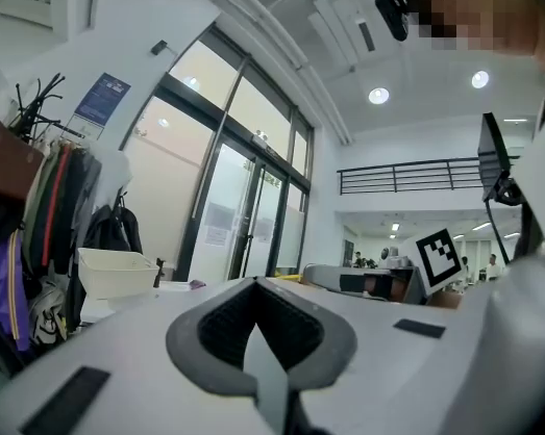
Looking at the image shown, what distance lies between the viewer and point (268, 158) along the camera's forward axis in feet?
8.357

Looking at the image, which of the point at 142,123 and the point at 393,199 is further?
the point at 393,199

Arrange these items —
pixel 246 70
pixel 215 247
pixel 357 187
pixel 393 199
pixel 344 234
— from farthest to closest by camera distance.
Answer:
pixel 344 234
pixel 357 187
pixel 393 199
pixel 246 70
pixel 215 247

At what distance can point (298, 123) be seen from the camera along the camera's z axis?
355.2 centimetres

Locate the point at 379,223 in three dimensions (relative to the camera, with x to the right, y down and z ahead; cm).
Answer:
(352.7, 24.4, 477.4)

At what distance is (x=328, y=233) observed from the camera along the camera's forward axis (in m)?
4.121

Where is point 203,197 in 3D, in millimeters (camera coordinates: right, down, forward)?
(-809, -234, 1728)

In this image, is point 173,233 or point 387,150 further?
point 387,150

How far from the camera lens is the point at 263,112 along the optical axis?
8.400 feet

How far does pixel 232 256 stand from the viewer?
2161mm

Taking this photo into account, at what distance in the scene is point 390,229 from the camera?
185.59 inches

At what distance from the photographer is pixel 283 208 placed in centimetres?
294.2

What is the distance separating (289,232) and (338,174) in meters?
2.737

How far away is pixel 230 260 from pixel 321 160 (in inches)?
127.70

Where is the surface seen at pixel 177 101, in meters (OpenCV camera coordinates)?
(-1.101, -1.377, 1.361)

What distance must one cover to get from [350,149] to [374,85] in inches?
79.11

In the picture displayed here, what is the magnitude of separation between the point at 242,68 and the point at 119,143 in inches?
96.70

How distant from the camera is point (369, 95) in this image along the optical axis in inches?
118.60

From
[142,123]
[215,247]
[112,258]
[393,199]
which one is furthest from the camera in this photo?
[393,199]

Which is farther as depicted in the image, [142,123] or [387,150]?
[387,150]

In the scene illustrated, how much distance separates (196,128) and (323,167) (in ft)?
10.193

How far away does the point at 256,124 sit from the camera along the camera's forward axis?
2424 millimetres

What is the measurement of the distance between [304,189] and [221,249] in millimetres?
2423
